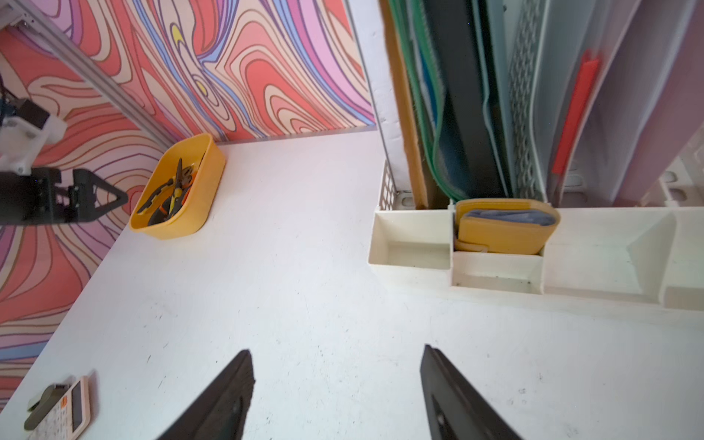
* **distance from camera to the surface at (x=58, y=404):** 0.394 m
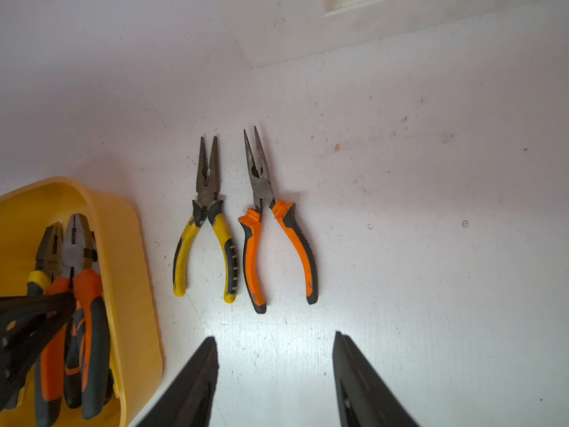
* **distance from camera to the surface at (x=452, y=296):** 0.213 m
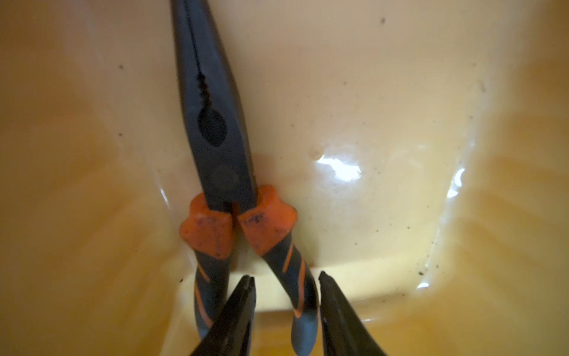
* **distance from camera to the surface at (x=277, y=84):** 0.066 m
